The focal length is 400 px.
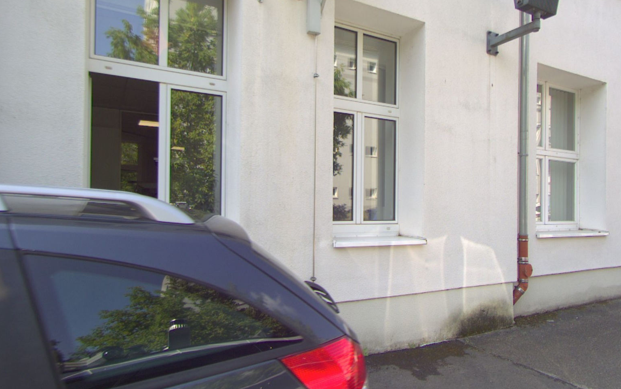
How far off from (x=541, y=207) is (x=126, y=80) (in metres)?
5.37

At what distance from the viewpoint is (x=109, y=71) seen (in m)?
2.89

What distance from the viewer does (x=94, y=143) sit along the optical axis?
9.27ft

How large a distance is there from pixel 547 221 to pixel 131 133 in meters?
5.31

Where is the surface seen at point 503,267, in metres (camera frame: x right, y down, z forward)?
(2.44, 0.89, 4.99)

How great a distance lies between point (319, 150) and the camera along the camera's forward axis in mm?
3743

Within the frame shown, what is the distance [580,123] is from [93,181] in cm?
789

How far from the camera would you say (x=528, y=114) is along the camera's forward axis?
17.2ft

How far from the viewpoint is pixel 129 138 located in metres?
3.02

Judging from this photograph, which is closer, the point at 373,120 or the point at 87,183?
the point at 87,183

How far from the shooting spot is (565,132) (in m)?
7.06

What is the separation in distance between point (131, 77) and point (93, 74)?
0.27 metres

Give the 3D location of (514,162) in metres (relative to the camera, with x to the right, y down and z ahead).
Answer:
(2.63, -0.40, 5.10)

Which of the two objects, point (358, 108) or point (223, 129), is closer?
point (358, 108)

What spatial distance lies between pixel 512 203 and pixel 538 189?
0.55m

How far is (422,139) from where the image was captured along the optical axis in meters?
5.47

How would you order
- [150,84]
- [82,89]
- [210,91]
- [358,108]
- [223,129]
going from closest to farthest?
1. [82,89]
2. [150,84]
3. [210,91]
4. [358,108]
5. [223,129]

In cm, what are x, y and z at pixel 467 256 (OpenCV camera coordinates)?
(185, 69, 465)

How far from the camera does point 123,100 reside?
2.87m

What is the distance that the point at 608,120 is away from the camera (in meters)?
6.74

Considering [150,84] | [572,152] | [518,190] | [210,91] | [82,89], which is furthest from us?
[572,152]

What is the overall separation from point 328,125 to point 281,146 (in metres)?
0.91

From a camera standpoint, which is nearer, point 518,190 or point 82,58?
point 82,58
